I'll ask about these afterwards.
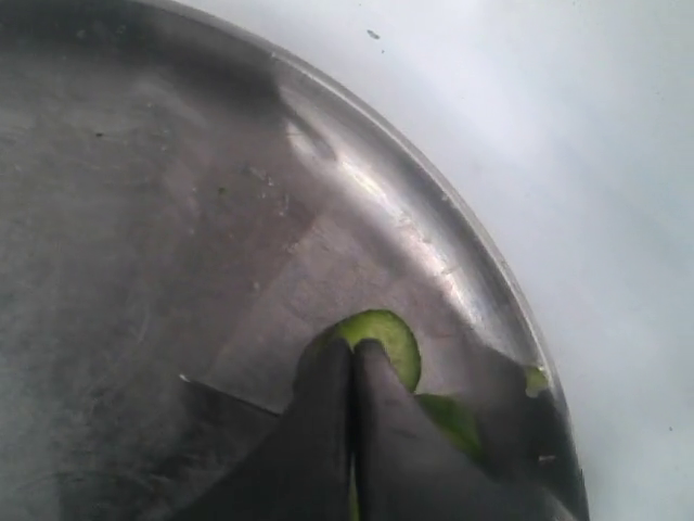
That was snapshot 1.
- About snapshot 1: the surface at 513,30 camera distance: 8.5 in
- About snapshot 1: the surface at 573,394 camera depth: 7.0 in
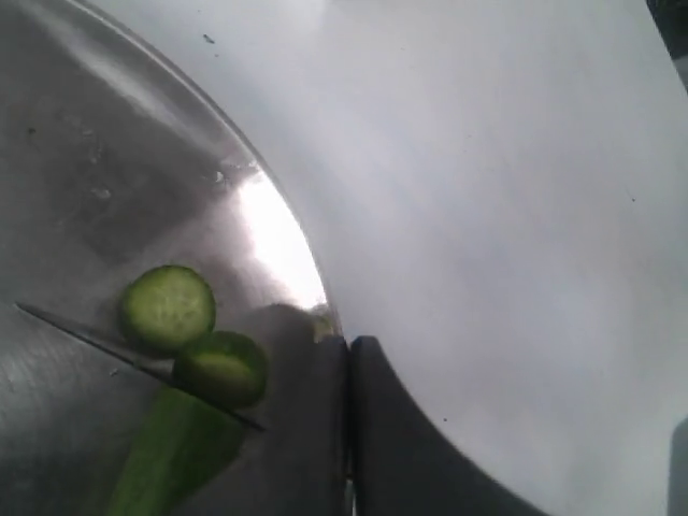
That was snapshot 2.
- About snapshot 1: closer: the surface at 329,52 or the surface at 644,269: The surface at 329,52
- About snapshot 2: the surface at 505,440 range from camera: 9.4 in
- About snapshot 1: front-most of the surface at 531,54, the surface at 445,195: The surface at 445,195
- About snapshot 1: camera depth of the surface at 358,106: 6.6 in
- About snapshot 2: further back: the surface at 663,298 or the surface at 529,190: The surface at 663,298
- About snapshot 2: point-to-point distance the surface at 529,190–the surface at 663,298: 5.9 in
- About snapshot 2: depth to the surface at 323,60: 9.3 in
